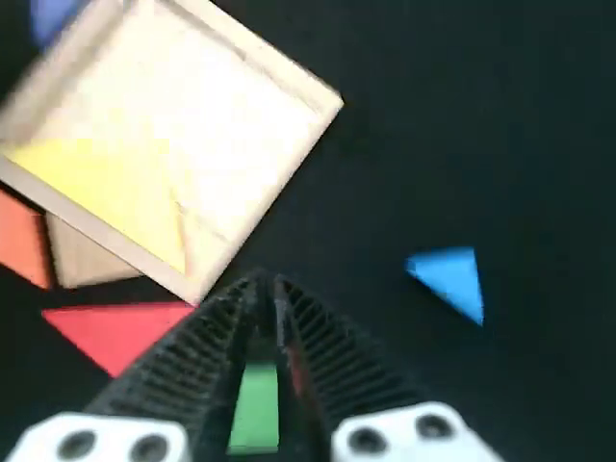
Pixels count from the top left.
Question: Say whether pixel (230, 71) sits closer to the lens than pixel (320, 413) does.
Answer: no

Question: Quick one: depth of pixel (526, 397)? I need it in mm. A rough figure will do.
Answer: 227 millimetres

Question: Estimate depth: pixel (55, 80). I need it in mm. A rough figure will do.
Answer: 202 millimetres

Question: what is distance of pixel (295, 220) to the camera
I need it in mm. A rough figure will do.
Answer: 214 millimetres

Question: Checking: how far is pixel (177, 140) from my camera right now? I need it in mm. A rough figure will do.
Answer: 208 millimetres

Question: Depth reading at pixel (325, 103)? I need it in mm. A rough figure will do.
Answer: 213 millimetres

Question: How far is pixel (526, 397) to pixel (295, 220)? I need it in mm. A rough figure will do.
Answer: 151 millimetres

